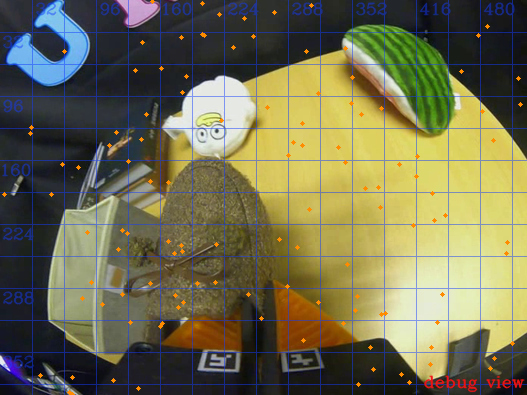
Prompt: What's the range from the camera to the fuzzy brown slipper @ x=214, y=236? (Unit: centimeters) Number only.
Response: 13.2

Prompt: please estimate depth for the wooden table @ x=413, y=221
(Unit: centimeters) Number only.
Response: 30.0

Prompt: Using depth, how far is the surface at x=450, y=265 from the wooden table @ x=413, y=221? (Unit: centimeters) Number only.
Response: 9.3

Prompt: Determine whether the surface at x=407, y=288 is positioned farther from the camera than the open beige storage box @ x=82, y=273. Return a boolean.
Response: False

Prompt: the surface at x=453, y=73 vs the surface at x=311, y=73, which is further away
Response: surface at x=453, y=73

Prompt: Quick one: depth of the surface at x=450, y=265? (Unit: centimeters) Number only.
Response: 24.9

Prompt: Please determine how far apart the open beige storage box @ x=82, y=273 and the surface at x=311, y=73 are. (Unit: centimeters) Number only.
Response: 70.3

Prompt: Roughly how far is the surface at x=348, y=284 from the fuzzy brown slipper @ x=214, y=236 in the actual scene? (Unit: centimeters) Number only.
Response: 25.3

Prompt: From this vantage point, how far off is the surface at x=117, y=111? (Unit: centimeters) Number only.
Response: 71.3

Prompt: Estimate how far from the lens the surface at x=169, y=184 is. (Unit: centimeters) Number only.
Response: 54.3

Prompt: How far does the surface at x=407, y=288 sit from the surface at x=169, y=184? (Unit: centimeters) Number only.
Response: 52.0

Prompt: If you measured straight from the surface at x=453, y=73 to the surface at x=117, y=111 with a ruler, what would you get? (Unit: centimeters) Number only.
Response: 125.7

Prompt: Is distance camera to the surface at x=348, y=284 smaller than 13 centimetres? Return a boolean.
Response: False

